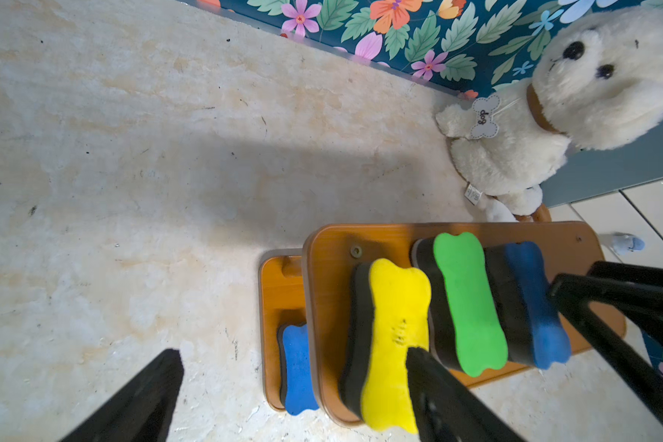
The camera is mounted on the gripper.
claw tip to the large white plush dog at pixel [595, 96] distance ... 40.0cm
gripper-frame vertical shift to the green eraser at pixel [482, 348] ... down 3.3cm
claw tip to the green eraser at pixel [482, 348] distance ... 10.9cm
